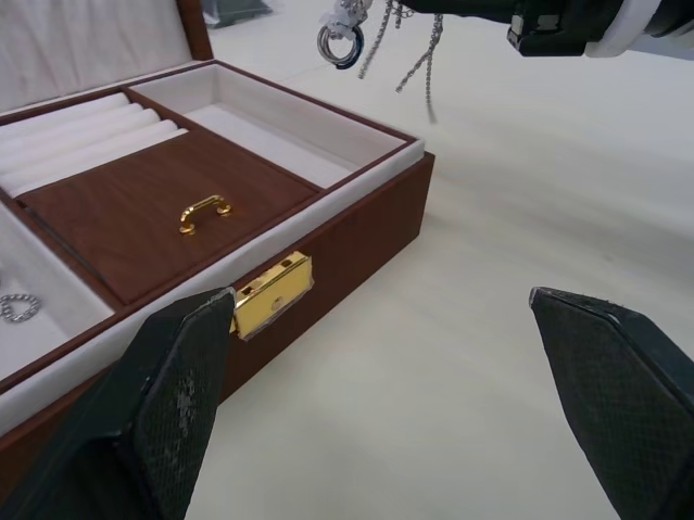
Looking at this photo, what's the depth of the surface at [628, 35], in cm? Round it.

17

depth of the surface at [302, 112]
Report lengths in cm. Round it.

24

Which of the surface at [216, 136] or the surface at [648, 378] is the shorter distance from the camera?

surface at [648, 378]

